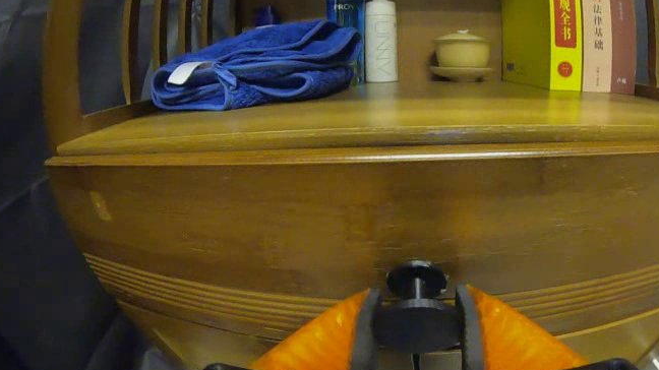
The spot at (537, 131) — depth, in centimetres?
11.9 cm.

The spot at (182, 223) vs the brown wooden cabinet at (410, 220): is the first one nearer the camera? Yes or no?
No.

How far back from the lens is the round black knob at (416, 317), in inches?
4.5 in.

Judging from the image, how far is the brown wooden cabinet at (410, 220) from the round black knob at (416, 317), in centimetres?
4.6 cm.

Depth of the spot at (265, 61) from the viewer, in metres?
0.226 m.

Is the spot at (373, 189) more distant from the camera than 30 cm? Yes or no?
No.

